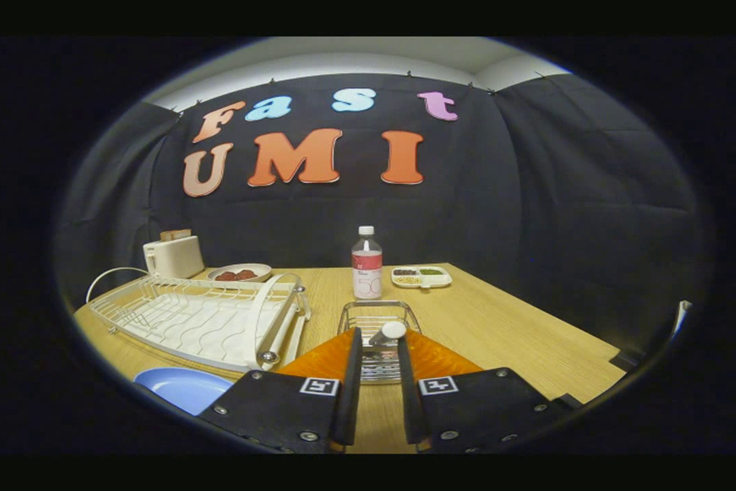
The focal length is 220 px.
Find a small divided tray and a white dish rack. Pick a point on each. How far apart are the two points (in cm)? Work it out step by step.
Small divided tray: at (421, 276), depth ≈ 61.6 cm
White dish rack: at (200, 317), depth ≈ 31.0 cm
Difference in the image plane ≈ 46.5 cm
Depth difference = 61.6 − 31.0 = 30.6 cm
Straight-line distance = √(difference in the image plane² + depth difference²) = √(46.5² + 30.6²) = 55.7 cm
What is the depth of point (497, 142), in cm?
72.9
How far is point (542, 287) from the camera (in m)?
0.716
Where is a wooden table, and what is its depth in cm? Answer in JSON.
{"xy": [510, 327], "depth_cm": 32.6}
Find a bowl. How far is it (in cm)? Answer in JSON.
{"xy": [240, 273], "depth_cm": 57.5}
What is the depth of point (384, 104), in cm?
66.9
